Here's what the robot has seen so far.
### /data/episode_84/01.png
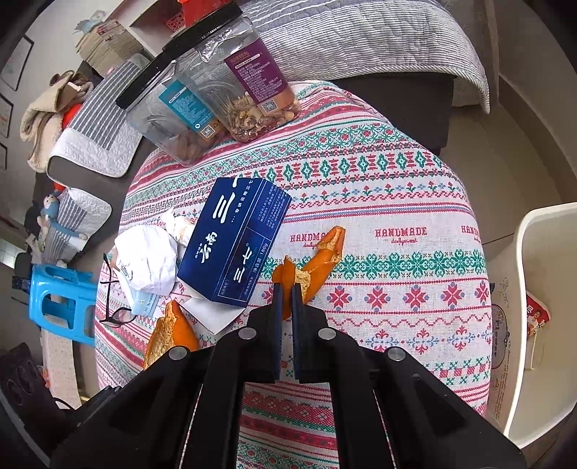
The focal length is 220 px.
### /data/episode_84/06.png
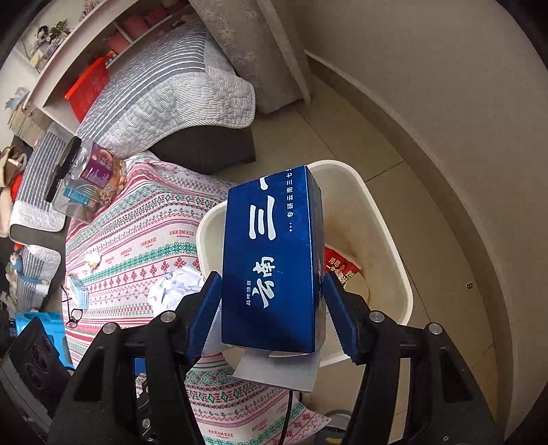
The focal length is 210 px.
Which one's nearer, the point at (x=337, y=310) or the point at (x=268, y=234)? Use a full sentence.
In the depth comparison of the point at (x=337, y=310) and the point at (x=268, y=234), the closer one is the point at (x=337, y=310).
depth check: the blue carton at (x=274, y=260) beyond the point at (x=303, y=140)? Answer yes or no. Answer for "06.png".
no
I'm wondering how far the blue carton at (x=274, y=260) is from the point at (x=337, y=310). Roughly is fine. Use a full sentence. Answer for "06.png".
The vector from the point at (x=337, y=310) to the blue carton at (x=274, y=260) has a length of 41 mm.
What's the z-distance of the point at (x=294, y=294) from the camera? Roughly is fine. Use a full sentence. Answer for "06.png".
The point at (x=294, y=294) lies at roughly 98 mm from the camera.
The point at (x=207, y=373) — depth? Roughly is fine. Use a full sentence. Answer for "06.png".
As far as I can tell, the point at (x=207, y=373) is 209 mm from the camera.
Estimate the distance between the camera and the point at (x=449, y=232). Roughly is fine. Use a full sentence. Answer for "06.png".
From where the picture was taken, the point at (x=449, y=232) is about 385 mm away.
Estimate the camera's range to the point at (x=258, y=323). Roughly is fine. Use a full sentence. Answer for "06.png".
The depth at the point at (x=258, y=323) is 99 mm.
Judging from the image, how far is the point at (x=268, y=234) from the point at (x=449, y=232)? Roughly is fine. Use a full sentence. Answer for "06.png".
The straight-line distance between the point at (x=268, y=234) and the point at (x=449, y=232) is 510 mm.
